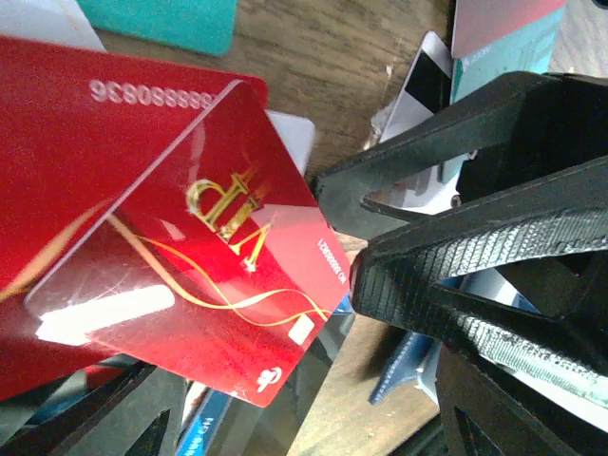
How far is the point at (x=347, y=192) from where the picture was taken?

4.2 inches.

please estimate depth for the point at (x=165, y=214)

2.7 inches.

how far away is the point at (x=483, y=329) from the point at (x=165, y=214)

2.7 inches.

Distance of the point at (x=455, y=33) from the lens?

4.5 inches.

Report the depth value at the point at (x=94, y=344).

2.6 inches.

